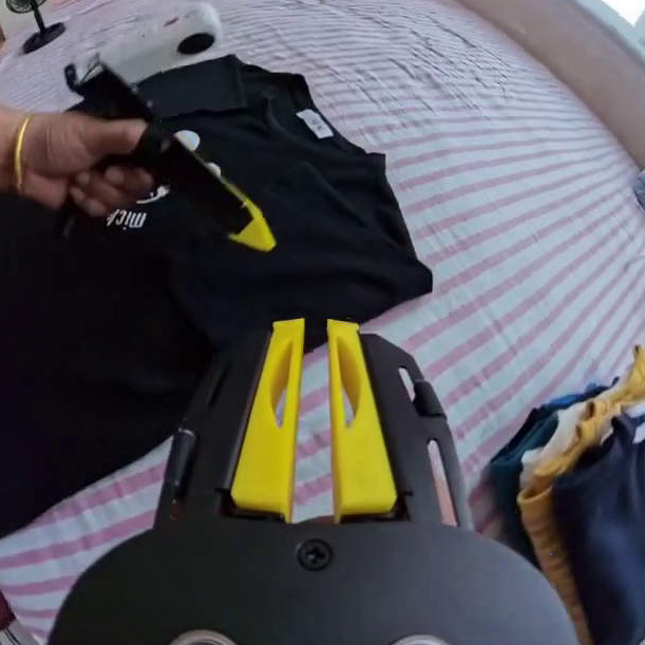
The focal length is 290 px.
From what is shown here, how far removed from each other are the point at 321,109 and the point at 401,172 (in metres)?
0.133

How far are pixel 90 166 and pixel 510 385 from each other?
1.238 ft

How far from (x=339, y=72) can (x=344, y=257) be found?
1.109 feet

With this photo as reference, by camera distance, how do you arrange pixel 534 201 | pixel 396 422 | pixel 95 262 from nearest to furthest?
pixel 396 422
pixel 95 262
pixel 534 201

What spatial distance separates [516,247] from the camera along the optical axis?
11.67 inches

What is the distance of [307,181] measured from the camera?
268mm

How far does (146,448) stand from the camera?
180mm

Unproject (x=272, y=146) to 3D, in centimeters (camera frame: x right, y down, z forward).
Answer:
(-5.2, -18.8, 27.9)

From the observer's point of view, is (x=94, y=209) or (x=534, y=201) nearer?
(x=94, y=209)

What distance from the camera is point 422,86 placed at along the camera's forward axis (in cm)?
37.2

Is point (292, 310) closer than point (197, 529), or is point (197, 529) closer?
point (197, 529)

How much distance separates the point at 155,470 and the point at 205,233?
194mm

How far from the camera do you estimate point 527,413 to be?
24.2cm

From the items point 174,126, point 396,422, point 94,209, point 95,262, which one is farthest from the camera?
point 174,126

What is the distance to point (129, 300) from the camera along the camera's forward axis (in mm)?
211

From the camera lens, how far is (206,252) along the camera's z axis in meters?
0.230

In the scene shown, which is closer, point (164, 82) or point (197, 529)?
point (197, 529)

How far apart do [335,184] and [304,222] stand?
59 millimetres

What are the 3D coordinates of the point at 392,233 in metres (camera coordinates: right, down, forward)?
(0.065, -0.083, 0.264)

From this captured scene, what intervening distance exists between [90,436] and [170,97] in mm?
393

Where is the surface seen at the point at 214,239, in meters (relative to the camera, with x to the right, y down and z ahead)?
(-0.091, -0.071, 0.235)

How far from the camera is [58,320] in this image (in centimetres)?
19.5

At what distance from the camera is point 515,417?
238mm
